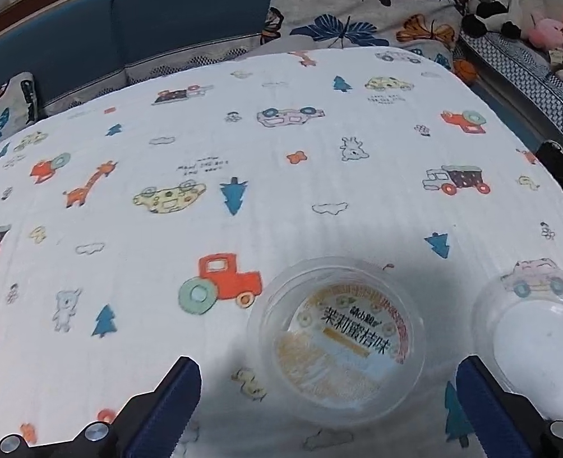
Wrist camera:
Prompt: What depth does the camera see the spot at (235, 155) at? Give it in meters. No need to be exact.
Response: 0.24m.

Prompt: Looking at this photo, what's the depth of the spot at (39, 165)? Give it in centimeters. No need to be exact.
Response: 26cm.

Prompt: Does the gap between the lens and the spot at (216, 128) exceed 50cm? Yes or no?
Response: No.

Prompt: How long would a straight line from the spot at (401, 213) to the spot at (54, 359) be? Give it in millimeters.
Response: 223mm.

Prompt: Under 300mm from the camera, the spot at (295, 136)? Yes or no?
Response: Yes.

